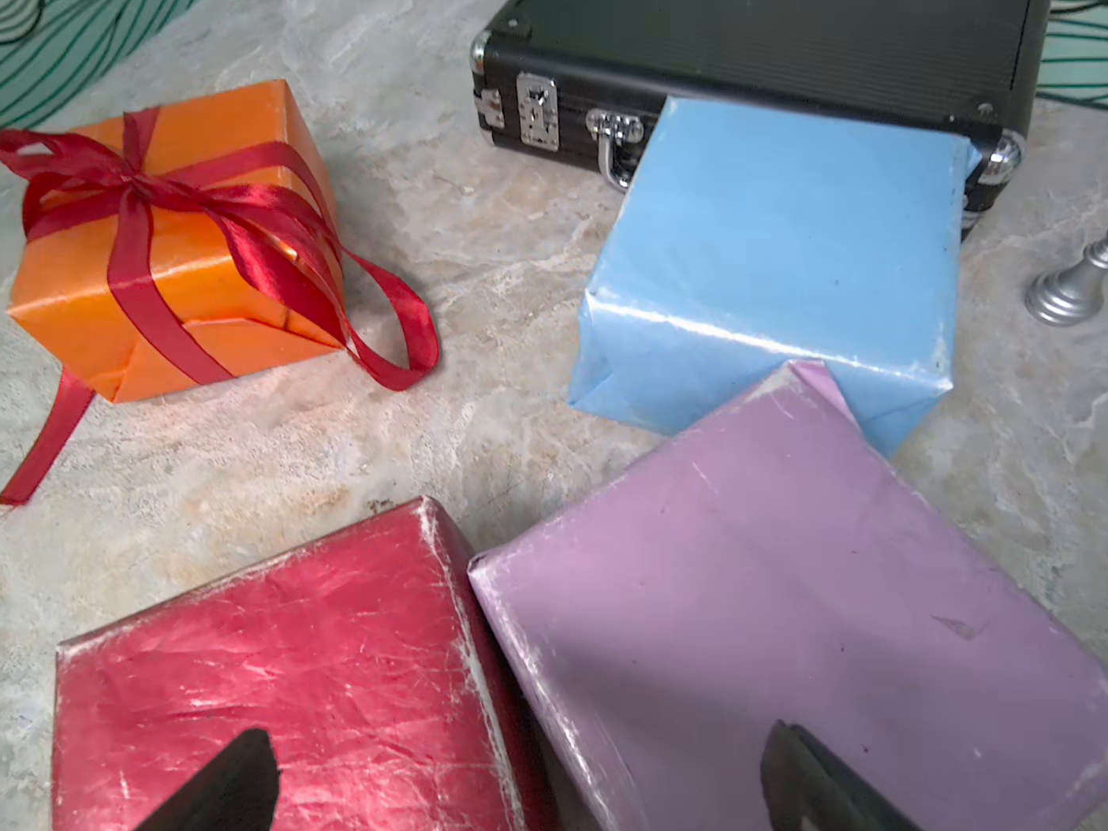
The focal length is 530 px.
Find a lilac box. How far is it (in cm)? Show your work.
Pixel: (754, 586)
Edges: (593, 812), (992, 562)
Size in the image = sqrt((992 - 593)^2 + (812 - 562)^2) = 471 px
Actual size: about 13.5 cm
Depth = focal length * actual size / size in the image = 530 * 13.5 / 471 = 15.2 cm
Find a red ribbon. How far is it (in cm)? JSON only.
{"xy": [259, 214], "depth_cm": 24.9}
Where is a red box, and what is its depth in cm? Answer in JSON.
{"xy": [333, 648], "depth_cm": 16.6}
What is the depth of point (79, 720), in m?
0.162
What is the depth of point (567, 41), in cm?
32.1
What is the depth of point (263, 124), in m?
0.286
